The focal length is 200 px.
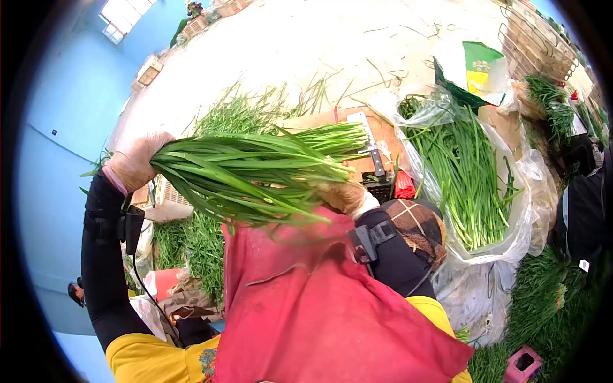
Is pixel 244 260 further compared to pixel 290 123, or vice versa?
pixel 290 123

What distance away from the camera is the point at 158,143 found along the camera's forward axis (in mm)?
203

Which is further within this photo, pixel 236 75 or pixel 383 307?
pixel 236 75

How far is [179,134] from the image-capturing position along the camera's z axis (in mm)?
1440

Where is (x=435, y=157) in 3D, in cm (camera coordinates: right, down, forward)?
(35.7, -10.4, 52.0)

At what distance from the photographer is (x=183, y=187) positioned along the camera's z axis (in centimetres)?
23.7

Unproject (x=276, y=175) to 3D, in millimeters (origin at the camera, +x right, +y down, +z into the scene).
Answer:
(-67, -26, 307)

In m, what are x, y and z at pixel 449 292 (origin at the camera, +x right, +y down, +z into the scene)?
(0.580, 0.451, 0.646)

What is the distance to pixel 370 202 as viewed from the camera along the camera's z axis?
0.380m

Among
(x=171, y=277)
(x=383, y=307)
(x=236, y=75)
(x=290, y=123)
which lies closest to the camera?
(x=383, y=307)

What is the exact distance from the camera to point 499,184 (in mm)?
445

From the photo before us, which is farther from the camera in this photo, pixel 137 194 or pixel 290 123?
pixel 137 194

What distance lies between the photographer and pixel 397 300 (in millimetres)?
230

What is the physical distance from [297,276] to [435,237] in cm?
31.5

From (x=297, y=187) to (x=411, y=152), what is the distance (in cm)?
40.0

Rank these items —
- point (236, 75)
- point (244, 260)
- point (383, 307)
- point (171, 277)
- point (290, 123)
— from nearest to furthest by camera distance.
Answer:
point (383, 307), point (244, 260), point (290, 123), point (171, 277), point (236, 75)

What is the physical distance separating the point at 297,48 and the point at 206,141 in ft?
5.318

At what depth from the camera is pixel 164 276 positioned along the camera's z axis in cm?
84.5

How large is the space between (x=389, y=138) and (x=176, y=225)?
4.418 feet

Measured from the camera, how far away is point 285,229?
1.484ft

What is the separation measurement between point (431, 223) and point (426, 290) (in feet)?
0.526

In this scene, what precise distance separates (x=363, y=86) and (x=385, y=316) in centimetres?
118.6

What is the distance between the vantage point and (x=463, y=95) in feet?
1.583
